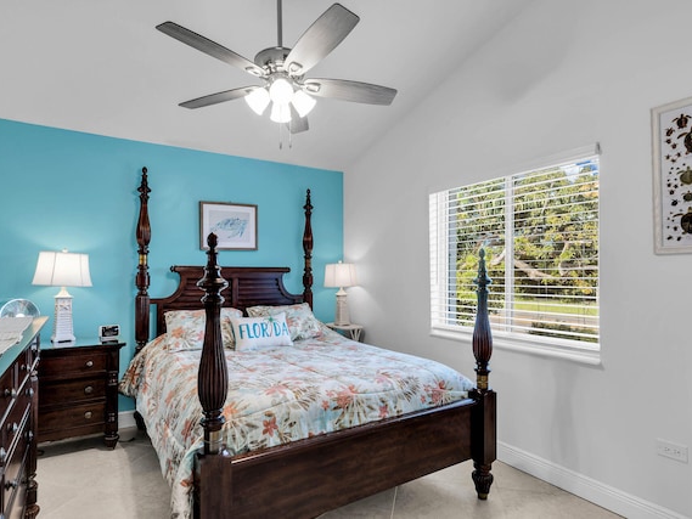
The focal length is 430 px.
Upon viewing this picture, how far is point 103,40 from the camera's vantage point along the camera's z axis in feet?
8.68

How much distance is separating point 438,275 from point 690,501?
82.3 inches

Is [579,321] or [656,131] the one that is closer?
[656,131]

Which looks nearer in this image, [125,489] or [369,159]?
[125,489]

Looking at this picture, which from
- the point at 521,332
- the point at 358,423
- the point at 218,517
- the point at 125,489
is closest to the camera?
the point at 218,517

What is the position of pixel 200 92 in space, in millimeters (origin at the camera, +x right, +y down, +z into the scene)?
(-1089, -1242, 3200)

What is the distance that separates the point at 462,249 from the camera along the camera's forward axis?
3572mm

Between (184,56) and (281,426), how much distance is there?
95.5 inches

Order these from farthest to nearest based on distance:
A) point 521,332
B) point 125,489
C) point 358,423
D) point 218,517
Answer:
point 521,332, point 125,489, point 358,423, point 218,517

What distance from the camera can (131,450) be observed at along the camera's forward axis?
3.17 metres

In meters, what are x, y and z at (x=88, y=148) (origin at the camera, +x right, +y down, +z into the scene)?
(-2.10, -0.90, 3.48)

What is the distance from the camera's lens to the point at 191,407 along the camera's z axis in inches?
79.7

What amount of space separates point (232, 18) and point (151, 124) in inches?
52.4

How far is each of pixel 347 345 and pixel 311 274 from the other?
4.34 ft

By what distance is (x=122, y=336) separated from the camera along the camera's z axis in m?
3.61

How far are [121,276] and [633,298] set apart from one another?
3.67m

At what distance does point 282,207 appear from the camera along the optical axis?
175 inches

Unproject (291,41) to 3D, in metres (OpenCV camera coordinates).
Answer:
(-0.37, -1.45, 2.88)

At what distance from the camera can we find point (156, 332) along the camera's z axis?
3725 mm

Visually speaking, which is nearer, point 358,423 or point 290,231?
point 358,423

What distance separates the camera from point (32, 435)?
2090 millimetres

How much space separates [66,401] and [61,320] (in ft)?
1.92

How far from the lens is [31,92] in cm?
298
